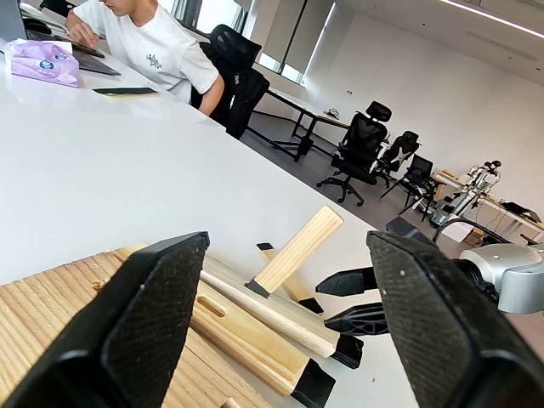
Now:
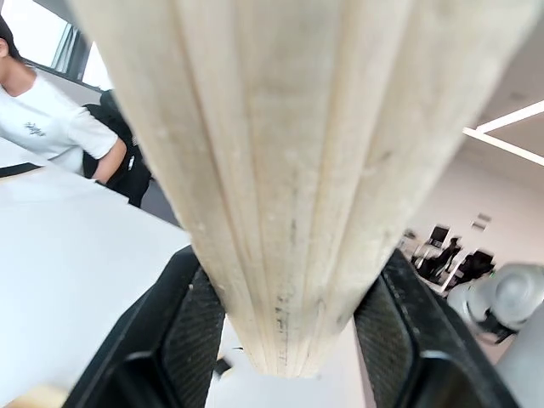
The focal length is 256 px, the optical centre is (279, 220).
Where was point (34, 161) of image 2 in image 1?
[152, 86]
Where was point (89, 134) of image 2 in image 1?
[196, 68]
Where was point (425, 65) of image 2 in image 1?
out of view
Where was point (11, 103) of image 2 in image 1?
[136, 34]
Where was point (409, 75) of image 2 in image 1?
out of view
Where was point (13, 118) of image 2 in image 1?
[137, 49]
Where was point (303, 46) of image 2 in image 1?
out of view
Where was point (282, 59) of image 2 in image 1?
out of view
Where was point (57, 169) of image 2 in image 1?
[170, 97]
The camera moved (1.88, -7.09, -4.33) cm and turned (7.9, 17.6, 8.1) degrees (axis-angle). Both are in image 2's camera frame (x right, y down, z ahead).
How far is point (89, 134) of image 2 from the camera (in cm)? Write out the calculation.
Same point in image 1: (196, 68)
Lens distortion: small
With the camera's turn undone = (196, 68) rotated by (-7.9, -17.6, -8.1) degrees = (85, 111)
Parallax in y = 111 - 134 = -23 px
Pixels from centre = 111 - 220 = -109 px
Depth = (focal length * move down - pixels from centre * move ahead) / parallax = (256 * (-7.09) - (-109) * (-4.33)) / (-23) = (-1815.04 - 471.97) / (-23) = -2287.01 / (-23) = 99.4 cm
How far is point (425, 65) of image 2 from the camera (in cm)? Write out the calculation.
Same point in image 1: out of view, so can't triangulate
Estimated depth ≈ 3.4 cm
